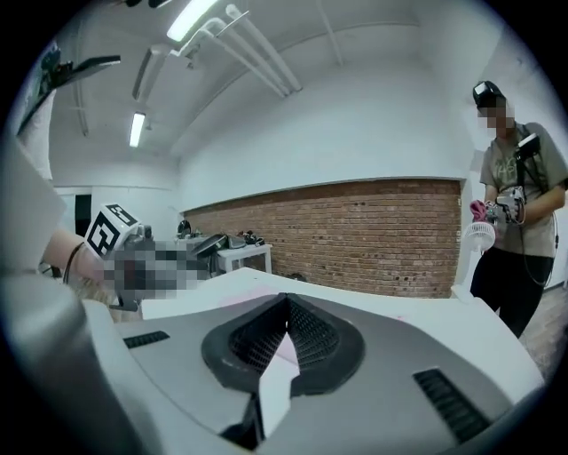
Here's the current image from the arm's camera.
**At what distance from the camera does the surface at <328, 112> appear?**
114.8 cm

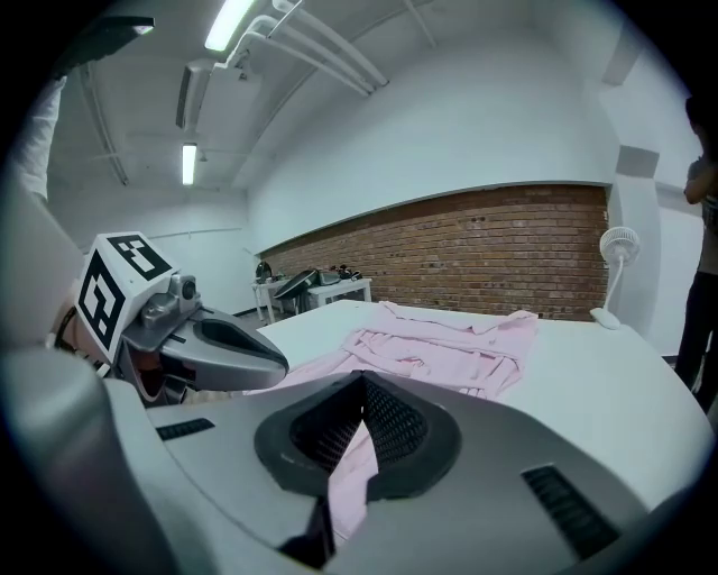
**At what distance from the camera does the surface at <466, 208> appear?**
115.0 cm

